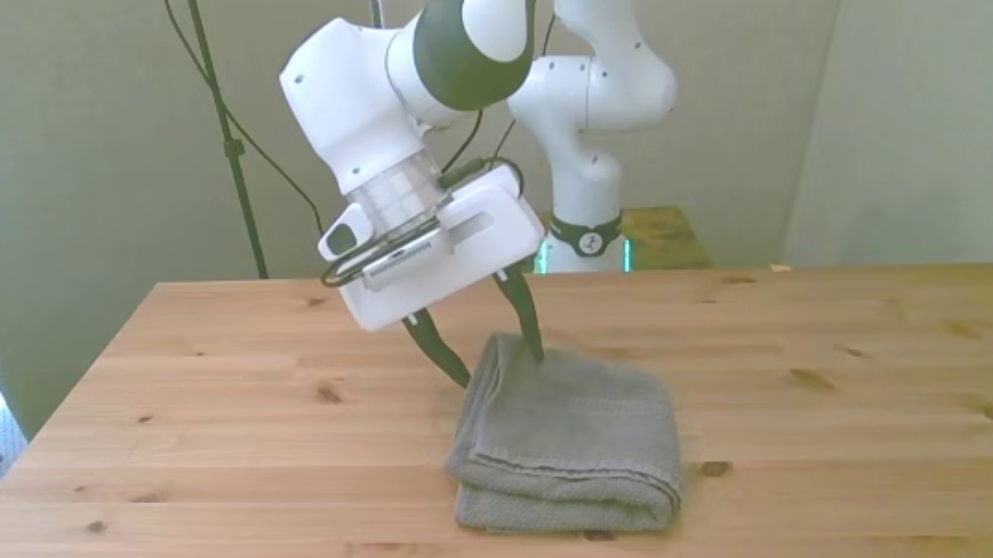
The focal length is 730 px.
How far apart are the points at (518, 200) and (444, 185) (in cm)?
6.8
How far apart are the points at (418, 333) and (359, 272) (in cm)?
8.1
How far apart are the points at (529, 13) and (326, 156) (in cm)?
20.7
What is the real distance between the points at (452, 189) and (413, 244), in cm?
6.2
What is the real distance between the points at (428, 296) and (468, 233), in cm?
7.5
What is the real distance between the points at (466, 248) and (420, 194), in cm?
6.4
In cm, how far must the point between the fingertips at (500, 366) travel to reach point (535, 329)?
5.6
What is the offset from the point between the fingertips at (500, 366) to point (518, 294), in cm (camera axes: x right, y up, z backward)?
1.6, 6.8, 4.7
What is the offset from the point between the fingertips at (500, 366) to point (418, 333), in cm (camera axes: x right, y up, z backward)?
-7.9, 3.3, 0.8
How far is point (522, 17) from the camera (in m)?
0.60
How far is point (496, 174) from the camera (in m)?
0.64
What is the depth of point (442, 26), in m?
0.57
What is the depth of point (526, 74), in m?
0.61
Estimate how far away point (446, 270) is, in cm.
66.9
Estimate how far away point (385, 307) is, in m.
0.70
